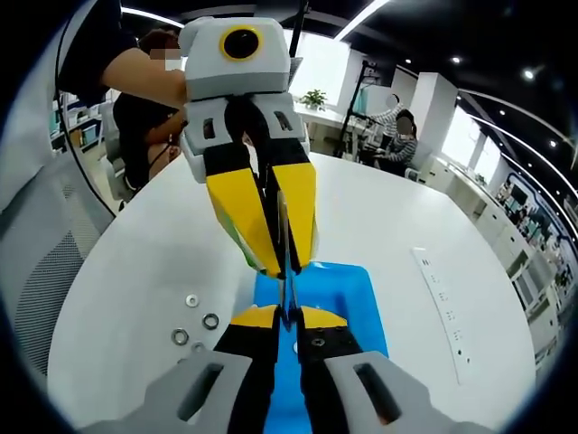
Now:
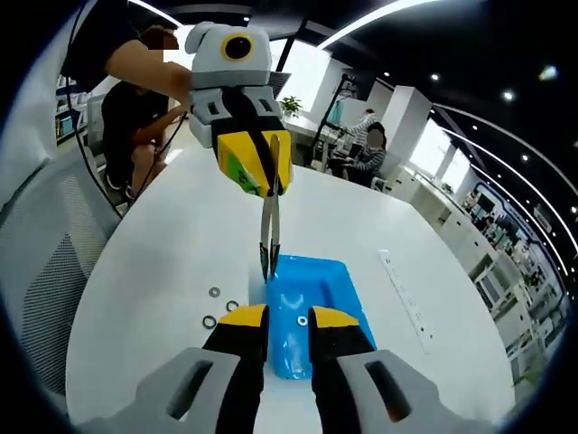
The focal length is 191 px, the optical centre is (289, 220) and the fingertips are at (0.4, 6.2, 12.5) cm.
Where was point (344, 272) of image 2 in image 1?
[366, 281]
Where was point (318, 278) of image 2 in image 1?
[335, 288]
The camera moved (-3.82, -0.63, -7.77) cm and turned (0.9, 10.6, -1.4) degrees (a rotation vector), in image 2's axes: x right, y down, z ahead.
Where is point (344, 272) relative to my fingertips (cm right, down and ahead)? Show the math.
Same point in image 1: (366, 281)
Lens distortion: too large to triangulate
Depth ≈ 28.0 cm
Right of the camera ≈ 8.5 cm
Down from the camera ≈ 8.0 cm
From the fingertips = (right, down, depth) - fingertips = (8.5, 8.0, 28.0) - (0.4, 6.2, 12.5) = (8.1, 1.8, 15.5) cm
Between the fingers? no
